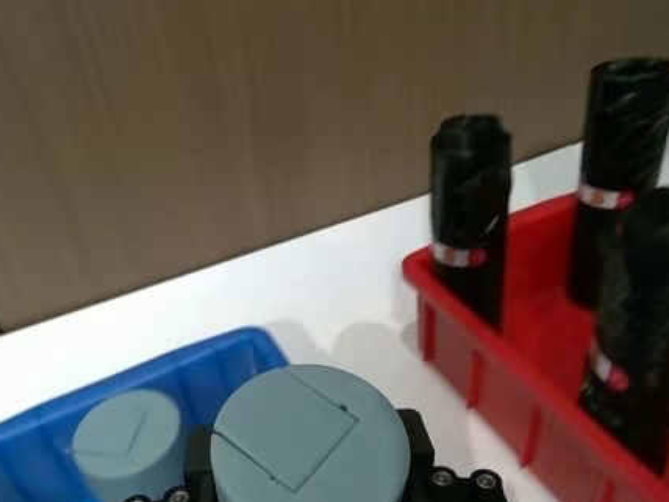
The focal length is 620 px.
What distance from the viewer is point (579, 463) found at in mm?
300

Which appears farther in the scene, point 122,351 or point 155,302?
point 155,302

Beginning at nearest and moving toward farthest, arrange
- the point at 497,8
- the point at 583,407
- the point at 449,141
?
the point at 583,407, the point at 449,141, the point at 497,8

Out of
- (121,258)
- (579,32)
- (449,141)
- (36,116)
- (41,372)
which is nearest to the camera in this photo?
(449,141)

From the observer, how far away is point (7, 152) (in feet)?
1.33

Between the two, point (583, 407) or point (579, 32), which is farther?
point (579, 32)

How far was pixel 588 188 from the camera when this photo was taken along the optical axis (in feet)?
1.30

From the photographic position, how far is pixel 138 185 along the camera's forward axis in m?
0.46

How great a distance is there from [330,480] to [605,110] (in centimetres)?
28.7

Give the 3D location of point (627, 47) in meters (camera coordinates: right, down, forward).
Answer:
(0.284, -0.198, 0.619)

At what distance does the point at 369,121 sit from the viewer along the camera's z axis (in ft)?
1.74

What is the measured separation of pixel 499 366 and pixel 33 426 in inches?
9.35

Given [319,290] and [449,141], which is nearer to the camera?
[449,141]

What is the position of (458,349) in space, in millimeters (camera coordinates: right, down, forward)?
(73, 58, 373)

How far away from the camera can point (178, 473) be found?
0.28 m

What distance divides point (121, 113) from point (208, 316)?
165 millimetres

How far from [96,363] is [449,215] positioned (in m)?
0.27

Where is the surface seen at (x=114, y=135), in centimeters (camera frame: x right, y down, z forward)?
(-16.0, -8.4, 43.5)

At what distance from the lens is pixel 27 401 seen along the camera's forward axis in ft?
1.34

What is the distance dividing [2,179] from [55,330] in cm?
12.8

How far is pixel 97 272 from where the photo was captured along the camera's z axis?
482mm

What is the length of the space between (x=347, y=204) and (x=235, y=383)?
0.25 m

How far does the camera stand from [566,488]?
318mm
